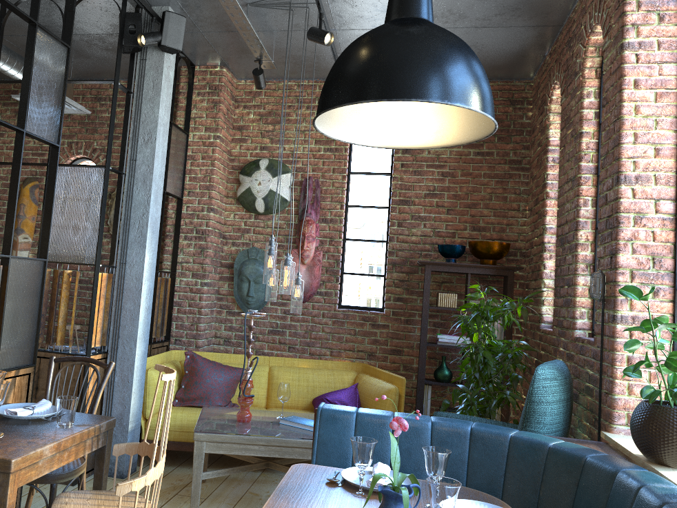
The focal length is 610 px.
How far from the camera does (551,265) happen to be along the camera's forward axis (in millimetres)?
4627

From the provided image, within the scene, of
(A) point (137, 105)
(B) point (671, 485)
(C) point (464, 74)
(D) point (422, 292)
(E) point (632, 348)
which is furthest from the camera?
(D) point (422, 292)

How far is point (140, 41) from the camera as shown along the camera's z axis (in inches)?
158

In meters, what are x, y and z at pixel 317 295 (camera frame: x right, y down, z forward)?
(-0.19, 0.37, 5.49)

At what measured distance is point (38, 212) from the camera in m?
5.86

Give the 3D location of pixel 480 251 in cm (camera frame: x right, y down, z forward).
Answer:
(113, -2, 503)

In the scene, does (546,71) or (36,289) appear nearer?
(36,289)

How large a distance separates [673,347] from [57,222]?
3.62 m

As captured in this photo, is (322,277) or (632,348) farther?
(322,277)

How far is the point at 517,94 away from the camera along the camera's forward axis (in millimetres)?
5417

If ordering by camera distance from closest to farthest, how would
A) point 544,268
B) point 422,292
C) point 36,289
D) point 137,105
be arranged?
1. point 36,289
2. point 137,105
3. point 544,268
4. point 422,292

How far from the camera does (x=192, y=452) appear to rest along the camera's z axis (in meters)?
4.82

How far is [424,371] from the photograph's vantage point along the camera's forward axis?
197 inches

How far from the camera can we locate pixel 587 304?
3.69 m

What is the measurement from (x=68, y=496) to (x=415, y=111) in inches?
80.9

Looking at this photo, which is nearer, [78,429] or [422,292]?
[78,429]

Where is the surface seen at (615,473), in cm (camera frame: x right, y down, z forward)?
(98, 78, 231)

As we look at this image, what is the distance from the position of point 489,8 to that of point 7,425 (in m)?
3.74

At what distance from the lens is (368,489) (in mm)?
2236

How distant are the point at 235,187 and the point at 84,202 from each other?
1.89 m

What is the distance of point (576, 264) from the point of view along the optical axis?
3720 millimetres

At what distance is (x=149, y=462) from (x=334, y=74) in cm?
370

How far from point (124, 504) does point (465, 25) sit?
12.3 feet
